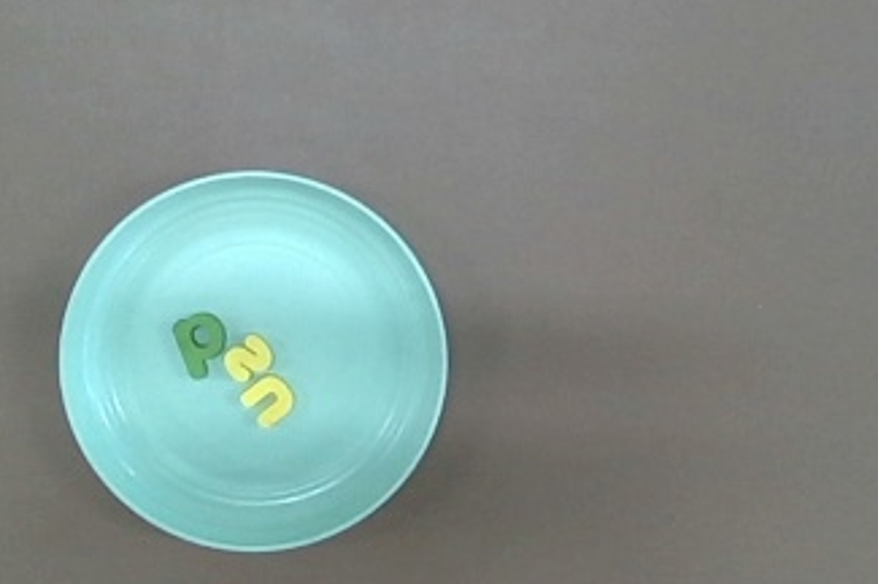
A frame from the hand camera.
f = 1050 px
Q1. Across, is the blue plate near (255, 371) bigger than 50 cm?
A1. Nope

